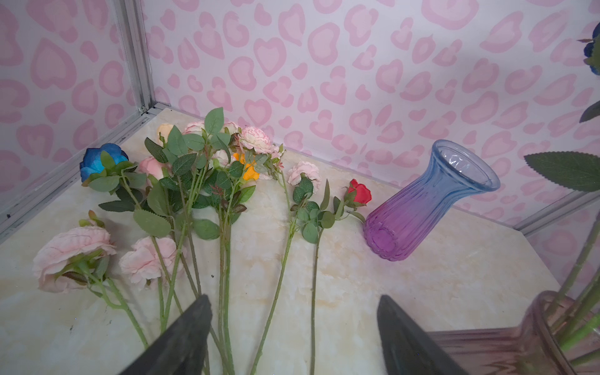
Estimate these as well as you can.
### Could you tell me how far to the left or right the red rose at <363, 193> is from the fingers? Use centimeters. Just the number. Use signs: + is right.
16.9

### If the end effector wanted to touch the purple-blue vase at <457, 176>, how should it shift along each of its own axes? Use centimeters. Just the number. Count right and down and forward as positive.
22.9, 2.8, 19.7

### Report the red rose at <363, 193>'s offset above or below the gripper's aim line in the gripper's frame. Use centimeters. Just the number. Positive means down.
13.8

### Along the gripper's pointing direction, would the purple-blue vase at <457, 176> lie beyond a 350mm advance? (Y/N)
N

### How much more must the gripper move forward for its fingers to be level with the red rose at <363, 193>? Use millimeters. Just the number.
360

